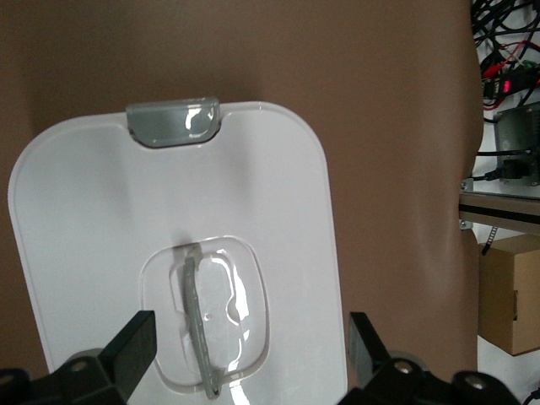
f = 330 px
Prompt: If you measured from the camera, would the point at 160,159 or the point at 499,68 be closer?
Response: the point at 160,159

Prompt: Depth ordering question: the point at 57,203 in front of the point at 372,195 relative to the camera? Answer yes or no.
Response: yes

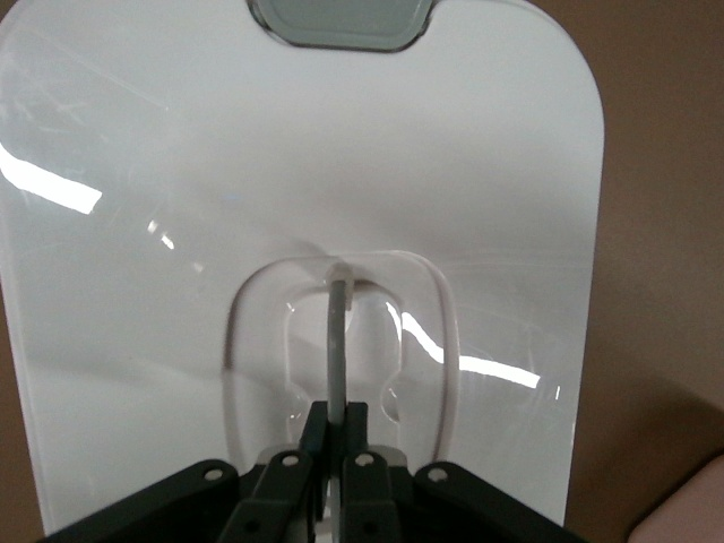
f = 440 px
Prompt: If you measured from the camera, would the point at 377,463 or the point at 470,215 be closer?
Response: the point at 377,463

Prompt: Depth ordering question: the point at 416,496 in front of the point at 328,37 relative to the camera? Answer yes or no.
Response: yes

